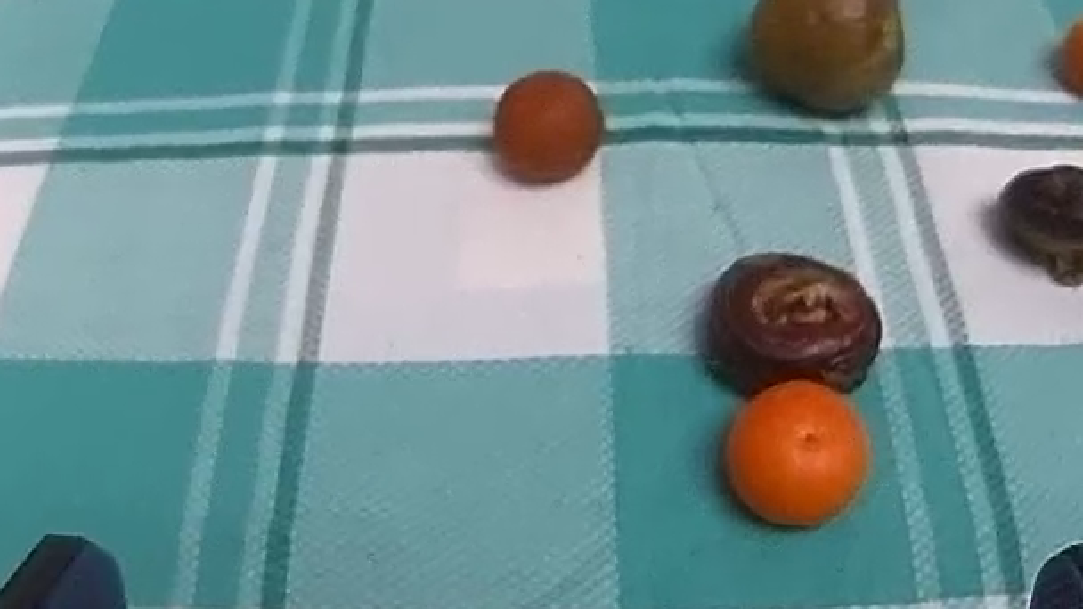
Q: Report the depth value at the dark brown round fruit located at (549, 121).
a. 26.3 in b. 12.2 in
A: b.
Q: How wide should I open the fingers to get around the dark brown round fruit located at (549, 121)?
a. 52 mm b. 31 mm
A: b.
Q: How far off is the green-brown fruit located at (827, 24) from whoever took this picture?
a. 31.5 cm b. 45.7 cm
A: a.
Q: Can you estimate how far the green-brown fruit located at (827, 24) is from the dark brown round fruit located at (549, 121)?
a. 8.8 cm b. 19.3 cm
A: a.
